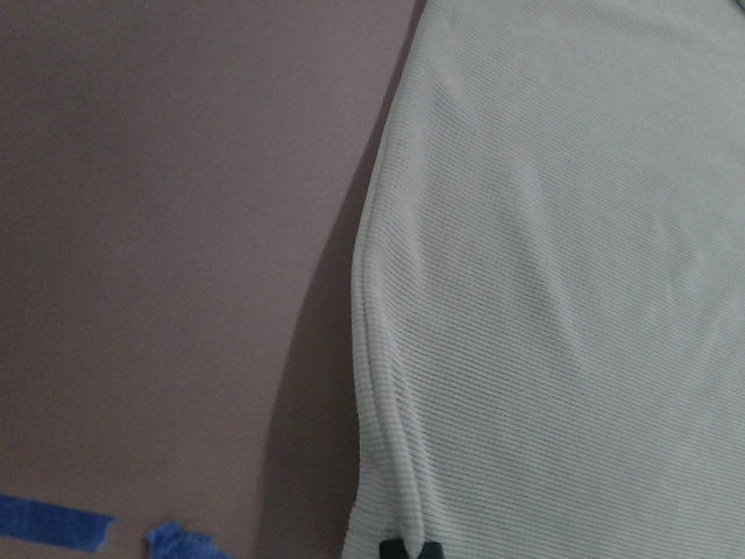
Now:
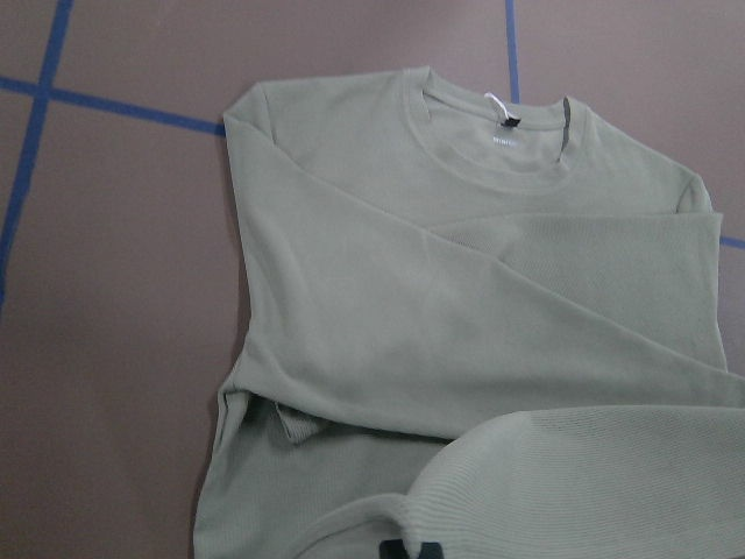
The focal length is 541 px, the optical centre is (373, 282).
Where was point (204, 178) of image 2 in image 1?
out of view
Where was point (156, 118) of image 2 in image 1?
out of view
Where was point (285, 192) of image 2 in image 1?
out of view
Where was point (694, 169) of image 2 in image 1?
out of view
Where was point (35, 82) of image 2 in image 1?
out of view
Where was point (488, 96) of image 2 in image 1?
out of view
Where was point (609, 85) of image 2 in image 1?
out of view
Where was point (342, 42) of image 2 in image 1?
out of view
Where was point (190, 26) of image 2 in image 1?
out of view
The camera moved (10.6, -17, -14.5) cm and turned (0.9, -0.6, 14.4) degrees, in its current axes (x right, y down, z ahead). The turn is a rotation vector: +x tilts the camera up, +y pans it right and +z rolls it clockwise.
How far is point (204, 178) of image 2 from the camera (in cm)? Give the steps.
Match in image 1: out of view, so can't triangulate
Depth by eye ~ 40.9 cm
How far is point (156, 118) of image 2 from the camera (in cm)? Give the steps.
Match in image 1: out of view, so can't triangulate
Depth by eye ~ 40.8 cm
